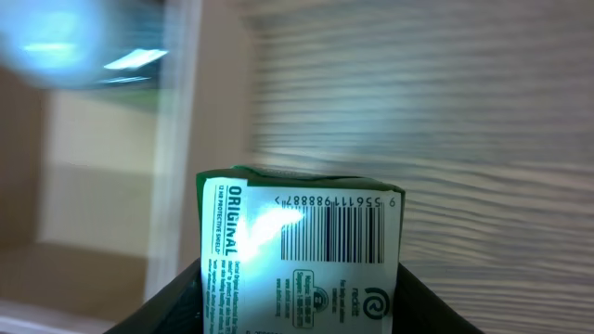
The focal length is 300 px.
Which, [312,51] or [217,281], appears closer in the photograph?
[217,281]

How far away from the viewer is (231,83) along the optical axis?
0.213 m

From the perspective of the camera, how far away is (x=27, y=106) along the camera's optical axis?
0.246m

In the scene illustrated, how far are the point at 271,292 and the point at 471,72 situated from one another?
0.209 meters

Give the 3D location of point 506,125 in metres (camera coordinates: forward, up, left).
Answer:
(0.204, 0.027, -0.145)

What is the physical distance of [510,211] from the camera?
204 mm

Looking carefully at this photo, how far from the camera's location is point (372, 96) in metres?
0.219

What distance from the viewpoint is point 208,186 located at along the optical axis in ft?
0.250

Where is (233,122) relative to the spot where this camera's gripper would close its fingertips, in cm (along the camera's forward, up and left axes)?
(12.2, 6.6, 4.4)

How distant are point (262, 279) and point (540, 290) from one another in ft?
0.734

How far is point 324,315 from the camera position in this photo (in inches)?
2.86

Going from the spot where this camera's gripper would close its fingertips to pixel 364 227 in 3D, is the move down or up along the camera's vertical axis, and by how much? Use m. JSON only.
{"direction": "up", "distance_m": 0.020}

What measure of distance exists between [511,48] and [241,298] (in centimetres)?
23.5

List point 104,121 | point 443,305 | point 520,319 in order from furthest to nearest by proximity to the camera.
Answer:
1. point 104,121
2. point 520,319
3. point 443,305

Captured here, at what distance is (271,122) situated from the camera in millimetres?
232

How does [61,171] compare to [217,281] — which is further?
[61,171]

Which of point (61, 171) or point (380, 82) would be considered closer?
point (380, 82)

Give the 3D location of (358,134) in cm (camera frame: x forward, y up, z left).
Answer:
(22.1, 2.3, -4.7)

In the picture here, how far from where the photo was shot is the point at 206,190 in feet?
0.251

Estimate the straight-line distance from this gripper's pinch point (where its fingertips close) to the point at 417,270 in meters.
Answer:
0.155

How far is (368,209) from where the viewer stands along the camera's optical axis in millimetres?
72

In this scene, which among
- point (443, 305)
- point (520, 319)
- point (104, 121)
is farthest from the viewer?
point (104, 121)

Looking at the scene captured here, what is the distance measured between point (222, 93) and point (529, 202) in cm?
22.0

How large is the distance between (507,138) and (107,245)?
321 millimetres

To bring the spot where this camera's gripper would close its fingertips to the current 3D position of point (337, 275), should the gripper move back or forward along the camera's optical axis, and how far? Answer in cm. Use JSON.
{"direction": "back", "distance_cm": 2.2}

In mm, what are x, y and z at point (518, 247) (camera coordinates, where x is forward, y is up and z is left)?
(204, -56, -153)
